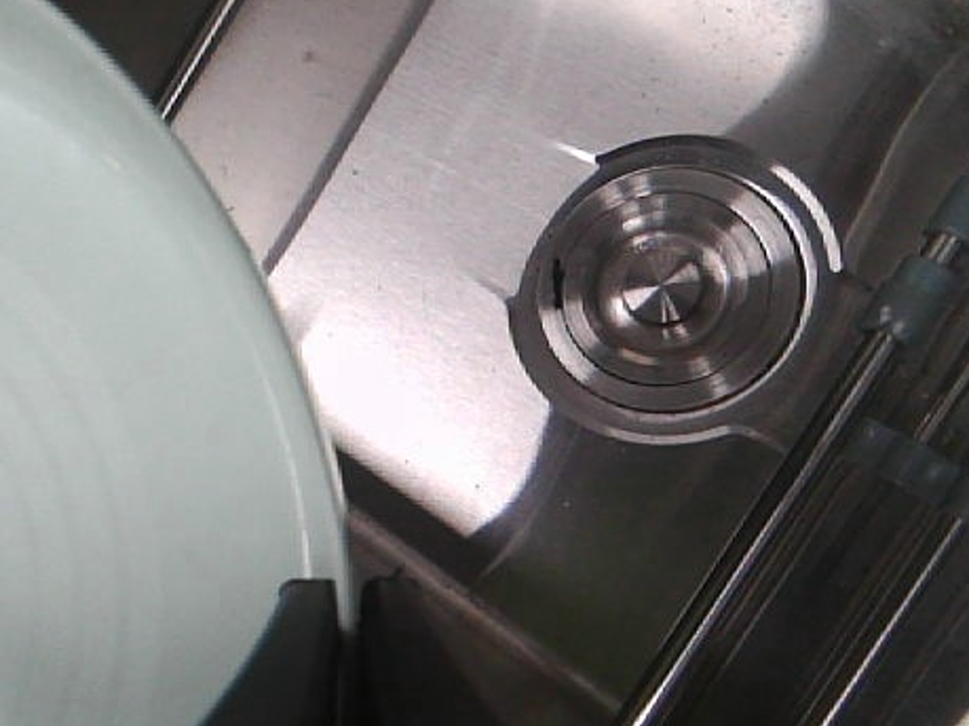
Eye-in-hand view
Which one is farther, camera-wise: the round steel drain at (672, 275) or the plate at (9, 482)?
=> the round steel drain
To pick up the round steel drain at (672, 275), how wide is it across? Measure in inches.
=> 4.5 in
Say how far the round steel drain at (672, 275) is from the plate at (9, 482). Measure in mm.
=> 365 mm
